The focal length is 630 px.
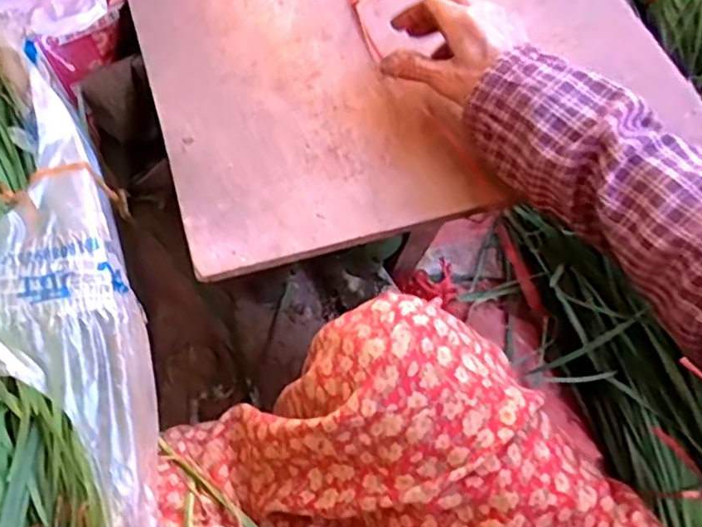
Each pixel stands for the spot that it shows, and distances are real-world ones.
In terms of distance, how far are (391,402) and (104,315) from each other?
0.177 metres

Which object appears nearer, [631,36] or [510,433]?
[510,433]

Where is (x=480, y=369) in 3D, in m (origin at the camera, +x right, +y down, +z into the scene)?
(0.071, 0.060, 0.378)

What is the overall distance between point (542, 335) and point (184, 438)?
538 mm

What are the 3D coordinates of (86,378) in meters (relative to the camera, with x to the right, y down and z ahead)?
(-0.154, 0.067, 0.350)

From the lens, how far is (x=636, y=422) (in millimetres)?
772

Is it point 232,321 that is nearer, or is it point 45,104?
point 45,104

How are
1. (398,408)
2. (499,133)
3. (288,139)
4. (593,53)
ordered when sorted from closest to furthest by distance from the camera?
(398,408)
(499,133)
(288,139)
(593,53)

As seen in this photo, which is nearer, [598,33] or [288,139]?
[288,139]

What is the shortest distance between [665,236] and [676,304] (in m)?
0.047

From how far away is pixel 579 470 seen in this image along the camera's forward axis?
39.4 cm

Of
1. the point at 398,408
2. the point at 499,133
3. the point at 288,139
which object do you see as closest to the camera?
the point at 398,408

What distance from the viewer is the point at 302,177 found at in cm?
49.5

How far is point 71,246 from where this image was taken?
0.371 meters

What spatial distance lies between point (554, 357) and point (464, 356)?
0.499m

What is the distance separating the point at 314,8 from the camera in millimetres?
581

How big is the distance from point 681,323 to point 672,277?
0.030m

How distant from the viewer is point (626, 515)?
394 mm

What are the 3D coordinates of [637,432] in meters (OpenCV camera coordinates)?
(0.314, 0.188, 0.773)

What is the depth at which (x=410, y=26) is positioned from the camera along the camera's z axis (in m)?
0.522

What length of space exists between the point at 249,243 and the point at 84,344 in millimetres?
149

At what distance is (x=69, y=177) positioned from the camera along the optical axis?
1.239 ft

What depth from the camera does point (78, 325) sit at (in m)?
0.357
